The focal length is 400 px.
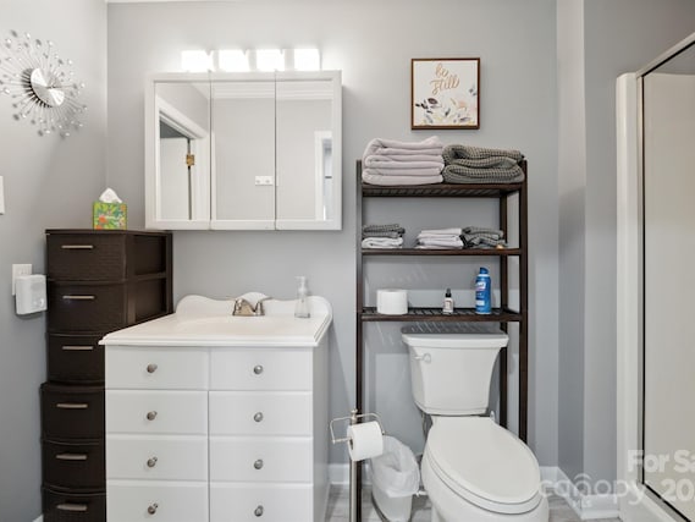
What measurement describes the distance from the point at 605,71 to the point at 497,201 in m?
0.72

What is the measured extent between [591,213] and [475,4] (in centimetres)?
120

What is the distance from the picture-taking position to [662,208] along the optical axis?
1640mm

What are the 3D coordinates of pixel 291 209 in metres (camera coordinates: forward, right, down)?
(1.96, -0.27, -0.25)

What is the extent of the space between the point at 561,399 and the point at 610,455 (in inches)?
12.0

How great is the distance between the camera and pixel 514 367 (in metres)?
2.03

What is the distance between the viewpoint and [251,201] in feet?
6.48

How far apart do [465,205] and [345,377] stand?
1079 mm

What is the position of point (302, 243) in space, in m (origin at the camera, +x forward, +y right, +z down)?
(2.08, -0.23, -0.09)

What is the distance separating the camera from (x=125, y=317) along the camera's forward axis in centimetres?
171

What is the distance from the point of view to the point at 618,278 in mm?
1741

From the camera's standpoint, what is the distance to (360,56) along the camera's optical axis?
2.04 meters

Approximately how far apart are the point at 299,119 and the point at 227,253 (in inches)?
30.4

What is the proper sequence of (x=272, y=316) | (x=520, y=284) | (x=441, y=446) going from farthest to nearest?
(x=272, y=316) > (x=520, y=284) > (x=441, y=446)

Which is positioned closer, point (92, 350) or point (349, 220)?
point (92, 350)

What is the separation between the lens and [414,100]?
2008mm

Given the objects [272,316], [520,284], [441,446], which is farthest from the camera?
[272,316]

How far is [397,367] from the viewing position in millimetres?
2060

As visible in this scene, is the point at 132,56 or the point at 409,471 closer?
the point at 409,471

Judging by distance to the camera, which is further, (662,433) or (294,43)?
(294,43)

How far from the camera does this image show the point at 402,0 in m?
2.02

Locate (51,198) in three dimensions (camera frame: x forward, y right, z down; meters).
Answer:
(1.79, -1.28, -0.27)

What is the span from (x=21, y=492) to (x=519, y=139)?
2.68 metres
